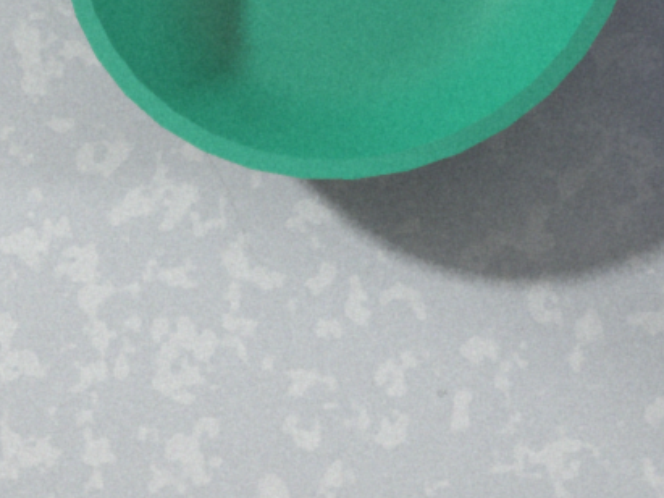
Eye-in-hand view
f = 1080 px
> what is distance of the spot at (648, 13) to the camera
(Unit: centimeters) Round it. Number only.
18
> I'm wondering how far the spot at (407, 86) is from the spot at (574, 175). (Unit: centimeters) Round it. Number only.
3
> What distance separates the spot at (76, 377) from the spot at (283, 291)? (Unit: centimeters) Round it. Number only.
4
